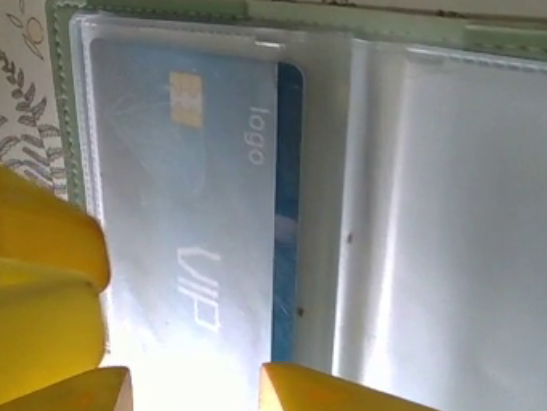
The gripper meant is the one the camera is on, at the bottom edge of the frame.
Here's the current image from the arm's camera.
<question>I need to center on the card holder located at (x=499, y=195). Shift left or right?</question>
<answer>right</answer>
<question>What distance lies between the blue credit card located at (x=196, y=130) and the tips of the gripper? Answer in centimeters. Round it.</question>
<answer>5cm</answer>
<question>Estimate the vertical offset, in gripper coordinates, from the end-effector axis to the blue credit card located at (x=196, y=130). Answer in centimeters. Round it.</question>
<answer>2cm up</answer>
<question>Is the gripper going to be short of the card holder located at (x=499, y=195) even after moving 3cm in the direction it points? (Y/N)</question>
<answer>N</answer>
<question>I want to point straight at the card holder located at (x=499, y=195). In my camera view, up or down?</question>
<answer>up</answer>
